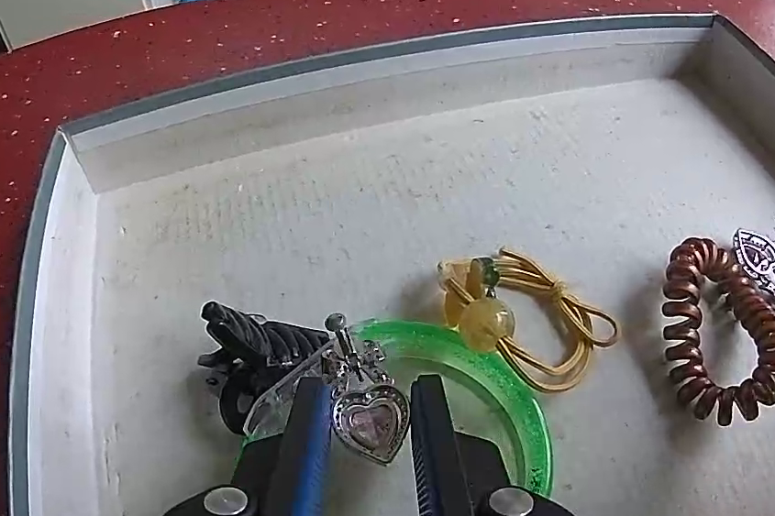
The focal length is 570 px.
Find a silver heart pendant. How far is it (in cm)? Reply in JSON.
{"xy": [368, 417], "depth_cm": 12.9}
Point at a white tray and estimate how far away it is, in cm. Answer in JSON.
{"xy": [307, 190], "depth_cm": 19.9}
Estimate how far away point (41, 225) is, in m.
0.155
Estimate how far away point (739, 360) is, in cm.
14.7
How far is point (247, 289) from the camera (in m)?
0.174
